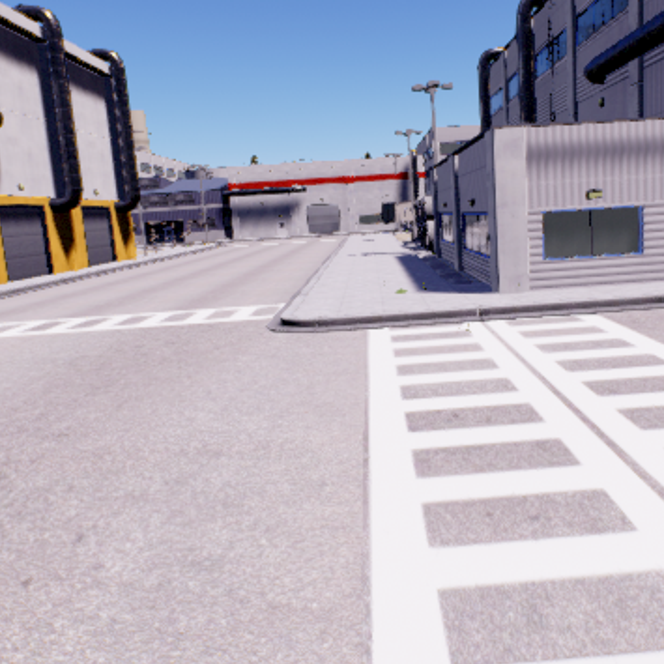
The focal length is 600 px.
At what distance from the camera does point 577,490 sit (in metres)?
6.01

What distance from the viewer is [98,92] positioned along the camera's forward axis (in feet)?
160

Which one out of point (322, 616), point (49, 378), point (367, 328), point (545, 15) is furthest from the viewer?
point (545, 15)

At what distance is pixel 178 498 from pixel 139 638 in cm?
226

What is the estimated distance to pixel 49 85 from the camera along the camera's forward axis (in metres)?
40.7

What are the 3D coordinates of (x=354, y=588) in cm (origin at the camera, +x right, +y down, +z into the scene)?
(21, 203, 492)

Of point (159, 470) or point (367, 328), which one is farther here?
point (367, 328)

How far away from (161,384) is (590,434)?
25.6 feet

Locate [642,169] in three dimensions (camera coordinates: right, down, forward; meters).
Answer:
(9.36, -4.90, 16.83)

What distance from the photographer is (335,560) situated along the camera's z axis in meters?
5.33

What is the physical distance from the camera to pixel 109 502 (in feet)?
22.9

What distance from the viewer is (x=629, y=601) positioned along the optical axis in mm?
4334

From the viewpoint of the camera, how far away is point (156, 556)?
5754 millimetres

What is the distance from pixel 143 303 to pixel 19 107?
2203 centimetres

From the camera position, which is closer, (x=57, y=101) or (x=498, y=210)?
(x=498, y=210)

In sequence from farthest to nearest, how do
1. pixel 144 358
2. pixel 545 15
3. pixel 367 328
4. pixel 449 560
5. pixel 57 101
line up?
1. pixel 57 101
2. pixel 545 15
3. pixel 367 328
4. pixel 144 358
5. pixel 449 560

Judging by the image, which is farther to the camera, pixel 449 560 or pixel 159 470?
pixel 159 470

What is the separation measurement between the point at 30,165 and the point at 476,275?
99.9 ft

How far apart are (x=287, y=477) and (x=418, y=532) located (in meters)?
1.98

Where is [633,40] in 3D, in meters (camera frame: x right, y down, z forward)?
(11.76, -11.39, 21.55)

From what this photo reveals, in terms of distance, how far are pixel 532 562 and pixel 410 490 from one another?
67.3 inches

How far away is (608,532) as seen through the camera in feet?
17.2

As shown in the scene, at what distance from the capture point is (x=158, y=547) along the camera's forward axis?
5.91 meters
